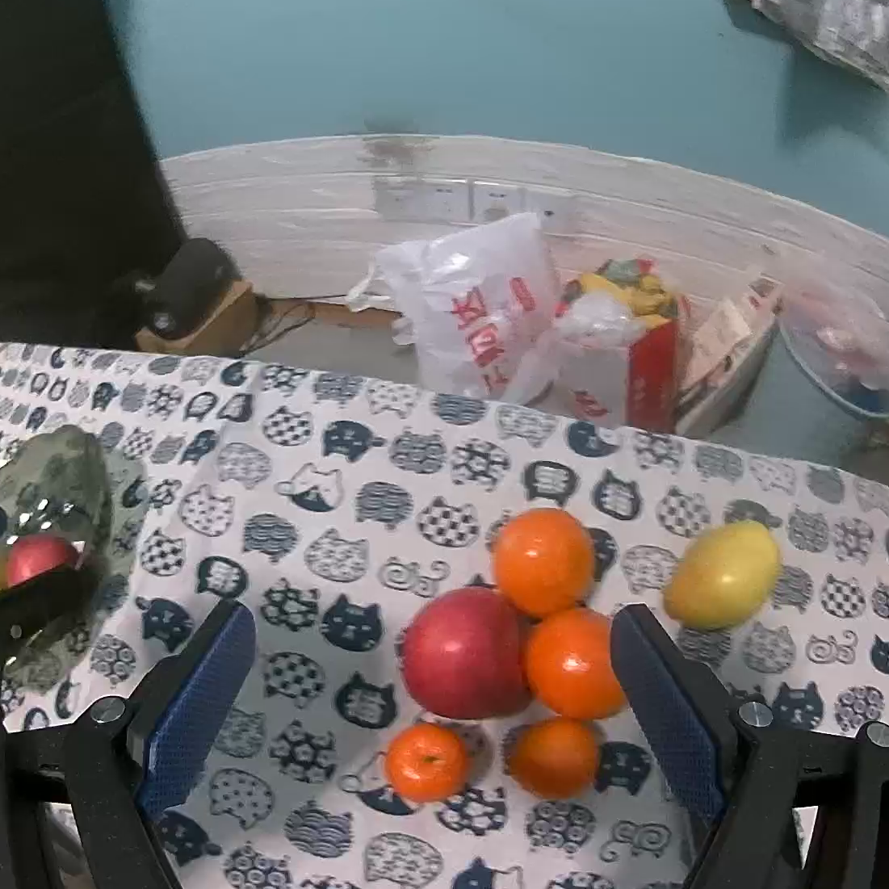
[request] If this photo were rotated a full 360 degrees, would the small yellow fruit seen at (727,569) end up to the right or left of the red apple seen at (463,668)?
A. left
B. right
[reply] B. right
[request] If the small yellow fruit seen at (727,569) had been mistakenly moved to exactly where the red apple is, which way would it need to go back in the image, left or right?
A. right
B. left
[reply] A. right
